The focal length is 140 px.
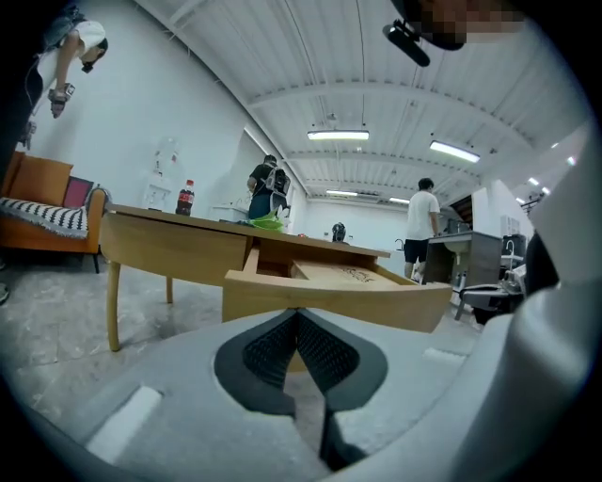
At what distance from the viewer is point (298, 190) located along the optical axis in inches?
223.82

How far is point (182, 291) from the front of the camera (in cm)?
78.1

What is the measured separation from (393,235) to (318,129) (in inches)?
187.79

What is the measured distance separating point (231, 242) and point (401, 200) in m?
5.990

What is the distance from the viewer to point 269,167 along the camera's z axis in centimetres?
195.0

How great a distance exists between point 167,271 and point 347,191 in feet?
19.138

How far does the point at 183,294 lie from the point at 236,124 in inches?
111.65

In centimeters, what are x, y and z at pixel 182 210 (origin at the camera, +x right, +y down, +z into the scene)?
(-45.1, -11.4, 46.2)

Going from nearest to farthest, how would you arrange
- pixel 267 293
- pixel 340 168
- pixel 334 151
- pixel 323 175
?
pixel 267 293
pixel 334 151
pixel 340 168
pixel 323 175

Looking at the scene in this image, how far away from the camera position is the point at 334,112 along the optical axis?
2123 millimetres

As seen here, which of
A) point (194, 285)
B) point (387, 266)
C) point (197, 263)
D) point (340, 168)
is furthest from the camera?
point (340, 168)

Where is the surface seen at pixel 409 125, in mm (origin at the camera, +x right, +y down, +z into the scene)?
(2148, -2199, 1870)

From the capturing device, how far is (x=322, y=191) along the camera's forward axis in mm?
5773

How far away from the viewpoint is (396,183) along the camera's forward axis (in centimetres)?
419.9

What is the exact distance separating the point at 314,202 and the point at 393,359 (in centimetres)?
641.1

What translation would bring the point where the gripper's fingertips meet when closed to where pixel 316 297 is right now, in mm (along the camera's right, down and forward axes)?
(7, -6, 0)

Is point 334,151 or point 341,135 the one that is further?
point 334,151

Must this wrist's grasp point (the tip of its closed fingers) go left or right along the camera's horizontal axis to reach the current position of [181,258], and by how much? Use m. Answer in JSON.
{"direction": "left", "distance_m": 0.244}

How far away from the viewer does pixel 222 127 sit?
182.5 cm

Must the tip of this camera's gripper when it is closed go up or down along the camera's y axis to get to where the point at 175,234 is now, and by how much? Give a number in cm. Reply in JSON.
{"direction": "up", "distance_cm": 6.2}

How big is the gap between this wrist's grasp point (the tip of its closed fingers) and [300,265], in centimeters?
19.1

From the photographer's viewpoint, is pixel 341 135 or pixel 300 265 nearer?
pixel 300 265

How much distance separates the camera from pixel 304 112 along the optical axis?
2.253 metres

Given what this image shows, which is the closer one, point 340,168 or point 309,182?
point 340,168

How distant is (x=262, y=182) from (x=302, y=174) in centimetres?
365.4

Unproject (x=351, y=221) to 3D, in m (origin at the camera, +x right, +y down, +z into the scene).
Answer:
(2.200, -0.737, 5.660)

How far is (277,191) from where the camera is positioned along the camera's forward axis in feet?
6.594
